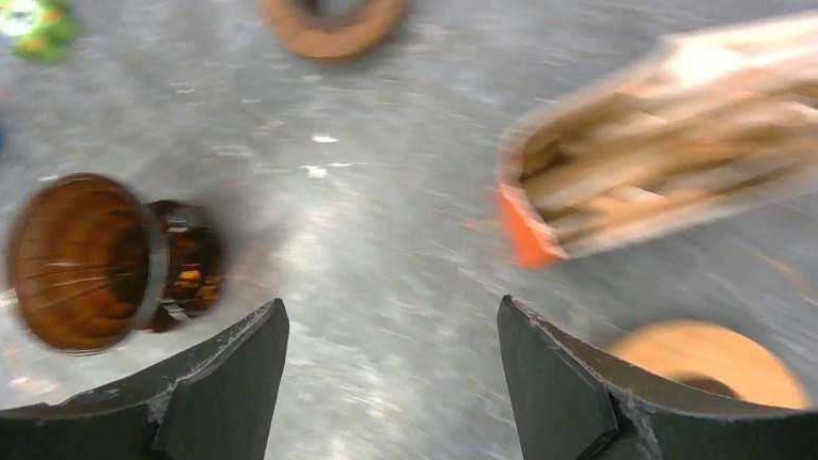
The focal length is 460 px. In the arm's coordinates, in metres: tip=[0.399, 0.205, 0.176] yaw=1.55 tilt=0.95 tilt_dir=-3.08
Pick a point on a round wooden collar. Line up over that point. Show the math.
Round wooden collar: pixel (328, 37)
Spot straight below the gripper: (423, 296)
Offset right in the picture ≈ -0.062 m
Offset up in the picture ≈ 0.172 m
Picture right, in the arm's axes = (cos(yaw), sin(yaw)) = (cos(1.55), sin(1.55)) = (0.021, 1.000)
Picture up, in the arm's axes = (-sin(yaw), cos(yaw)) = (-1.000, 0.021)
Move = offset right × picture right + offset up × picture up = -0.062 × (0.021, 1.000) + 0.172 × (-1.000, 0.021) = (-0.173, -0.058) m
Goal = tip + move = (0.399, 0.205) + (-0.173, -0.058) = (0.226, 0.147) m
Distance to move = √((-0.173)² + (-0.058)²) = 0.182 m
Lined up to begin with (within 0.02 m)? 0.182 ≥ 0.02, so no
